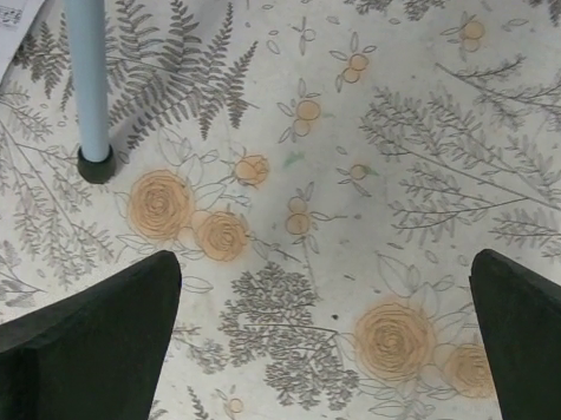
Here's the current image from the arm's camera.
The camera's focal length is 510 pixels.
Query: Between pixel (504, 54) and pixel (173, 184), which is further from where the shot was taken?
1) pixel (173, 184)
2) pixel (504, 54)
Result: 1
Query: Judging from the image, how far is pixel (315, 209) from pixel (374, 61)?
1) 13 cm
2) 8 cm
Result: 2
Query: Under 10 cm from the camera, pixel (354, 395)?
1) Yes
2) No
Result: 2
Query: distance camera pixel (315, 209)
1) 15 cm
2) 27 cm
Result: 2
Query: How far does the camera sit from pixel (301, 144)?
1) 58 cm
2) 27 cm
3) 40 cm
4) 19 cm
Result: 2
